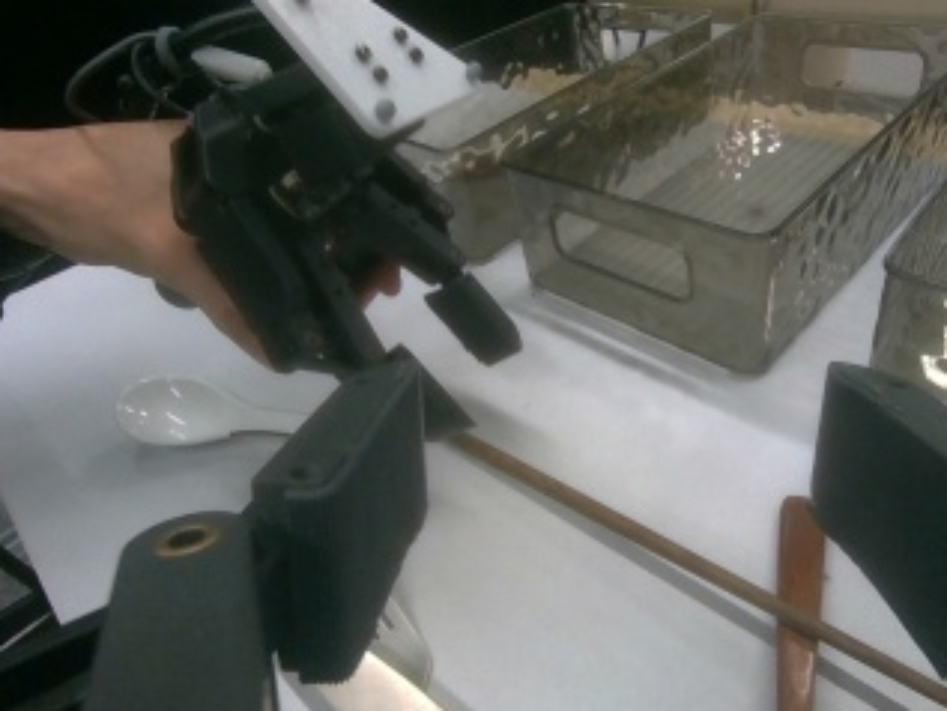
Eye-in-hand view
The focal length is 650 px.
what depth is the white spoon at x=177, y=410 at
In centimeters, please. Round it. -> Close to 32 cm.
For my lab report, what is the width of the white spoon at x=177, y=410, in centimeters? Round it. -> Something like 3 cm.
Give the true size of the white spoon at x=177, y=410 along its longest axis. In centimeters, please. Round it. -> Somewhere around 8 cm.
